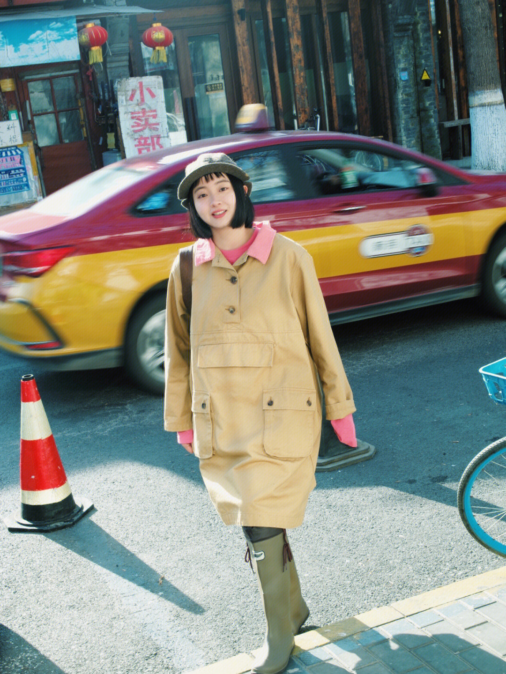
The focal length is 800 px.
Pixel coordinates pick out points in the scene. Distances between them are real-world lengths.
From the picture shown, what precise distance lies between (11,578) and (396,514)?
5.88ft

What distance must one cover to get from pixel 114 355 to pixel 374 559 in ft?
8.61

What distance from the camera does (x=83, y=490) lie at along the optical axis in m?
4.36

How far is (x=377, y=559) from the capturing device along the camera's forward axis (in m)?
3.44

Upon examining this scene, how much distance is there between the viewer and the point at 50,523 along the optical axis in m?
3.99

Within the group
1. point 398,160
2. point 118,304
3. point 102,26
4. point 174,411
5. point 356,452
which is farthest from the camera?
point 102,26

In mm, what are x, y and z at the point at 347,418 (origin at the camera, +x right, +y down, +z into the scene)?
(316, 273, 2660)

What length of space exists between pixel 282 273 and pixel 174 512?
1.88 m

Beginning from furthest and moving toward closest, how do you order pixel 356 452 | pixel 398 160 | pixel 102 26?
pixel 102 26 → pixel 398 160 → pixel 356 452

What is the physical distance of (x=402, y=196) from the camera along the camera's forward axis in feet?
20.3

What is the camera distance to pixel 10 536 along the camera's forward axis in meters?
3.94

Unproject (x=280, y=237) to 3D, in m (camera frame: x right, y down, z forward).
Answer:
(0.09, -0.33, 2.64)

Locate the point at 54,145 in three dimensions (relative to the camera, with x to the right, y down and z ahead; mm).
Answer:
(-3427, -3302, 13781)

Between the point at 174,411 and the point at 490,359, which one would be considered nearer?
the point at 174,411

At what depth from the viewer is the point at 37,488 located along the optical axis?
13.0 ft

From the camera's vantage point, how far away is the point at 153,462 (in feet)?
15.2

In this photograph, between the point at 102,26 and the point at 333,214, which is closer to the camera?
the point at 333,214

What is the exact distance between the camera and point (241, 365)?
255cm

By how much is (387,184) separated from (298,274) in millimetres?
3856

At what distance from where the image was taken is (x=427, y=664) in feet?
8.36

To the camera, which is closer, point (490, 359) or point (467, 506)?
point (467, 506)

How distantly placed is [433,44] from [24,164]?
28.9 ft

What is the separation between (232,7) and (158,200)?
10215 millimetres
